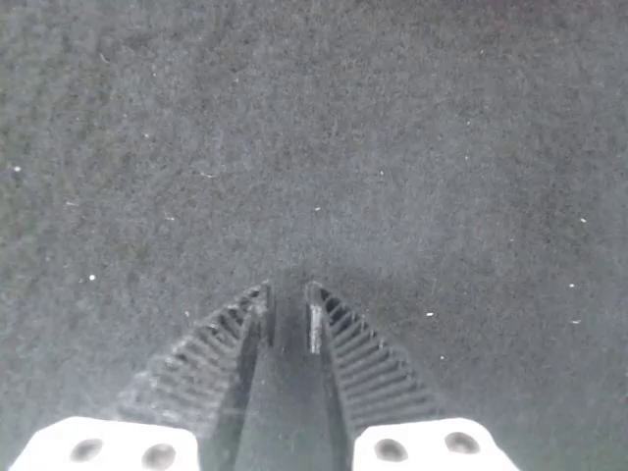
- Work out how far the spot at (505, 144) is from the spot at (79, 216). Use millimetres. No need to be exact.
- ~143 millimetres
- Along the viewing direction, how far away is the spot at (79, 216)? Use millimetres. No need to be exact.
- ~142 millimetres
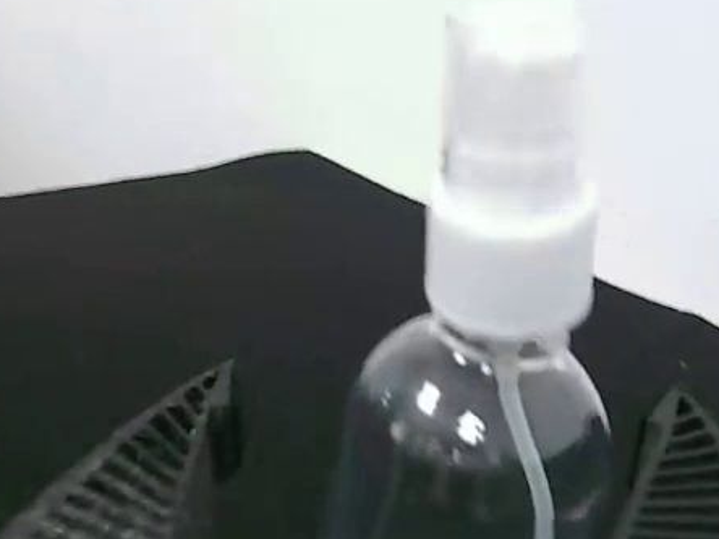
- Work out how far the spot at (408, 405) is from the spot at (248, 237). Use millimetres. No need to be exact.
- ~287 millimetres
- Along the viewing direction, how far away is the spot at (167, 347)? Use millimetres. No need to be exact.
- ~287 millimetres
